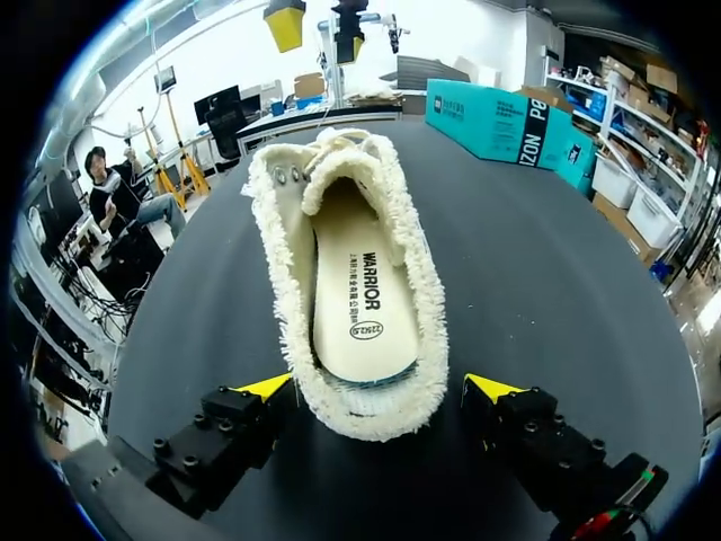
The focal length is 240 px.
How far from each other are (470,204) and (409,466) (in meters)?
0.258

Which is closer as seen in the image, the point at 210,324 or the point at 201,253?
the point at 210,324

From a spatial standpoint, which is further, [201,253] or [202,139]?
[202,139]

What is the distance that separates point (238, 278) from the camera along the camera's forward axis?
183 millimetres

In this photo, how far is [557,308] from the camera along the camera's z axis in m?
0.152

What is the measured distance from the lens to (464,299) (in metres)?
0.163

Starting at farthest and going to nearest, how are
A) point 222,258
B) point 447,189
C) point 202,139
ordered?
1. point 202,139
2. point 447,189
3. point 222,258

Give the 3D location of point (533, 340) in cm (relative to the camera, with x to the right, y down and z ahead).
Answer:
(11.1, 3.8, 13.7)

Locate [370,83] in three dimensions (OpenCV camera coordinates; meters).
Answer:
(-0.033, -1.263, 1.076)

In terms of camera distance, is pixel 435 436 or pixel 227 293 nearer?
pixel 435 436

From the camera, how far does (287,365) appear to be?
13.3 centimetres

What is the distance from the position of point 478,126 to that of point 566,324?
0.369m

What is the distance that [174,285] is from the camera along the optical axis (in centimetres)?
18.3

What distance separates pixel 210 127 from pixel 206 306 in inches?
103.04

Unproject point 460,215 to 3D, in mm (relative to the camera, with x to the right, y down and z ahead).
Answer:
(89, -74, 231)

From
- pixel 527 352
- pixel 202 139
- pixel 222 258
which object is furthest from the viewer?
pixel 202 139

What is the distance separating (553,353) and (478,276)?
0.086m

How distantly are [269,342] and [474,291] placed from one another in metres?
0.151

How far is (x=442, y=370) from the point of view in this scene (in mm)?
85

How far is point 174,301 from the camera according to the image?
169 millimetres

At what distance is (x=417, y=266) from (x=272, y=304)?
0.119 meters

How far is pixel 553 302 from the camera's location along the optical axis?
6.14 inches

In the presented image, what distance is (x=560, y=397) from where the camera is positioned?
0.354 feet
